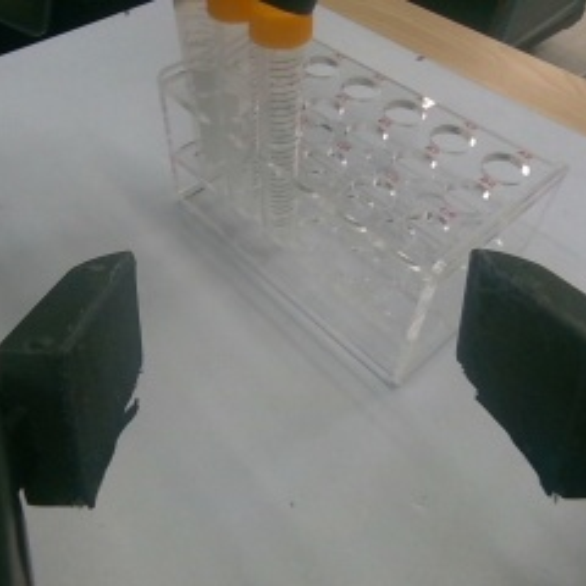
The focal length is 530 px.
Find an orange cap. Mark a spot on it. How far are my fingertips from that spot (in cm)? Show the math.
Where the fingertips would meet: pixel (304, 333), depth ≈ 11.2 cm
Orange cap: pixel (279, 30), depth ≈ 16.6 cm
Forward = object depth - fingertip depth = 16.6 - 11.2 = 5.4 cm
Right of the fingertips ≈ -0.3 cm
Down from the fingertips ≈ -9.1 cm
Straight-line distance = √(forward² + right² + down²) = √(5.4² + (-0.3)² + (-9.1)²) = 10.6 cm
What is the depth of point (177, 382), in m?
0.221
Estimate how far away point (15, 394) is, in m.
0.072
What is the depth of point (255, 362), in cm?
22.6
